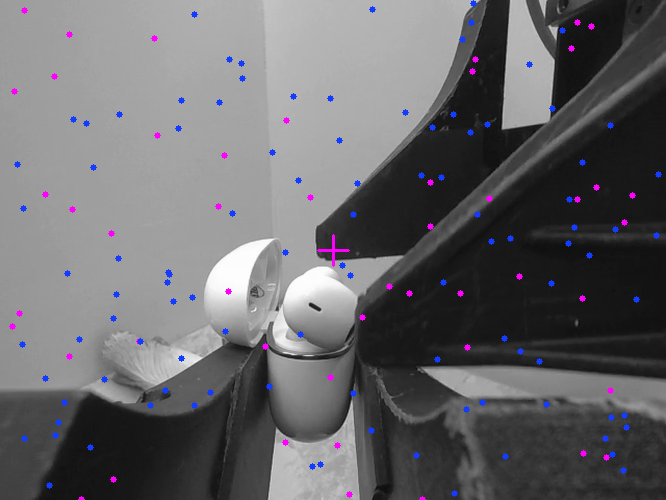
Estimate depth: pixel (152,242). roughly 27.4 inches
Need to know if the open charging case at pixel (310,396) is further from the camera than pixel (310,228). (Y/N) N
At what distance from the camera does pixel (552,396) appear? roughly 26.6 inches
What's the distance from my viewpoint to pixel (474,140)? roughly 6.2 inches
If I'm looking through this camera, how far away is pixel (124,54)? roughly 23.5 inches
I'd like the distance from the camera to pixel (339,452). roughly 20.9 inches
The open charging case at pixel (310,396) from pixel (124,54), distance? roughly 26.7 inches
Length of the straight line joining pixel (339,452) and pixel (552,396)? roughly 15.1 inches
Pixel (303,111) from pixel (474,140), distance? roughly 27.9 inches
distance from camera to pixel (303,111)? roughly 32.0 inches
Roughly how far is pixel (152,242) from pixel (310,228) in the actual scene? roughly 12.7 inches
